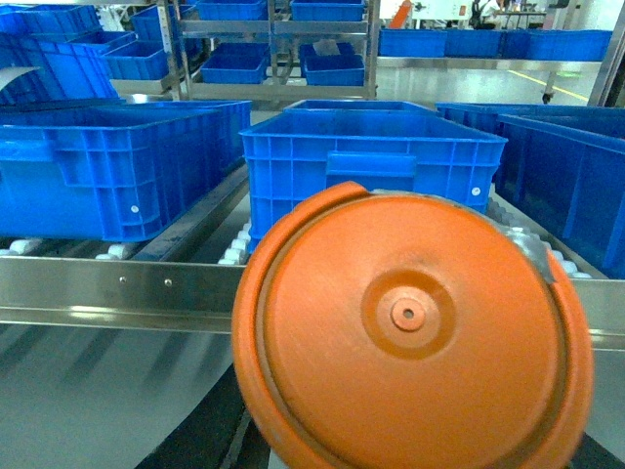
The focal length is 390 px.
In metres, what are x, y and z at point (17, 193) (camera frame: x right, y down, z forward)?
(-0.416, -0.068, 0.535)

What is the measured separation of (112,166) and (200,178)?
0.830 ft

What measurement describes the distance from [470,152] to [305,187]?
0.658 feet

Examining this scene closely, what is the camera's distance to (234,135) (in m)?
1.10

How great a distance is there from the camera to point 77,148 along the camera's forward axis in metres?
0.50

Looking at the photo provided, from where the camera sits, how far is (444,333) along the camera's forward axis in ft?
0.23

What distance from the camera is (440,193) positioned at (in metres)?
0.49

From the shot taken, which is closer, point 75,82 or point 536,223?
point 536,223

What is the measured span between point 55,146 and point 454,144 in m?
0.50

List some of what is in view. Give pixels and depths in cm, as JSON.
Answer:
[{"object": "orange cap", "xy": [410, 331], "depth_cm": 7.0}]

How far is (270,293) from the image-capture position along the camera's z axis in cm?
7.0

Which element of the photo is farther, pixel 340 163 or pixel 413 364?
pixel 340 163

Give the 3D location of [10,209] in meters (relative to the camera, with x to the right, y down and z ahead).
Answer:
(-0.435, -0.048, 0.546)

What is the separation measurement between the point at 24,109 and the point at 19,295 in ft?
2.10

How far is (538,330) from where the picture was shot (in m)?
0.07

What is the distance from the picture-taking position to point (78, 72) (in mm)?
1123

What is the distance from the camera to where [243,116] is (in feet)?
3.91

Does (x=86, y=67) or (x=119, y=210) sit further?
(x=86, y=67)
